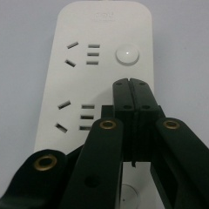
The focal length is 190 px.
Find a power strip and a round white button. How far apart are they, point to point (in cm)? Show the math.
Power strip: at (75, 78), depth ≈ 12.2 cm
Round white button: at (126, 55), depth ≈ 12.4 cm
Offset across the image ≈ 3.7 cm
Depth offset = 12.4 − 12.2 = 0.2 cm
Straight-line distance = √(offset across the image² + depth offset²) = √(3.7² + 0.2²) = 3.7 cm
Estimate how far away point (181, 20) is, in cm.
17.2
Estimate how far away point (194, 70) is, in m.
0.155
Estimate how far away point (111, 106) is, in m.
0.097
